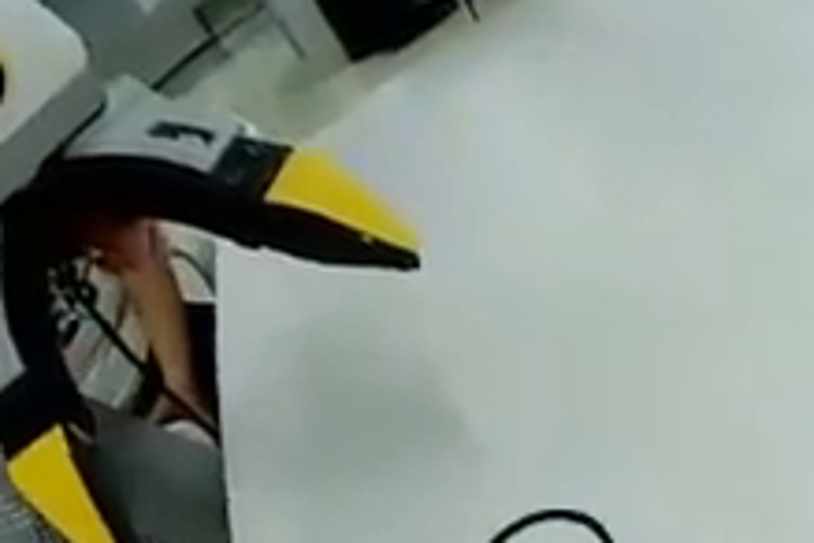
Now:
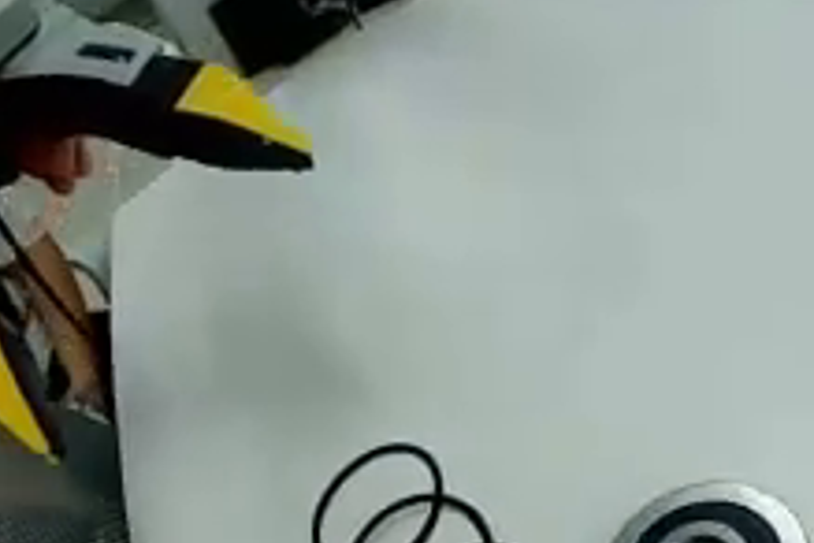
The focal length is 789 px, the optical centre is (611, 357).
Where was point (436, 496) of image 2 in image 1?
out of view
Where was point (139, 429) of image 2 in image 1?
[248, 460]
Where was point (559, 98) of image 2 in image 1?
[722, 100]
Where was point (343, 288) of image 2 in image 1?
[485, 311]
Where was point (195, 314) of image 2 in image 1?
[311, 329]
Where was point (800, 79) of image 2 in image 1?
out of view
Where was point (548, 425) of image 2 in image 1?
[747, 501]
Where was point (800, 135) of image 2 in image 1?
out of view
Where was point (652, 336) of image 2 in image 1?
out of view
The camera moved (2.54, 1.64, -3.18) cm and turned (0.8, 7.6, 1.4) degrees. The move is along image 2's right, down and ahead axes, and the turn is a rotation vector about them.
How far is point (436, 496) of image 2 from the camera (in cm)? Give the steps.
Match in image 1: out of view, so can't triangulate
Estimated depth ≈ 20.5 cm
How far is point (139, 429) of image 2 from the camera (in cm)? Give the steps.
Match in image 1: (248, 460)
Lens distortion: too large to triangulate
Estimated depth ≈ 28.7 cm
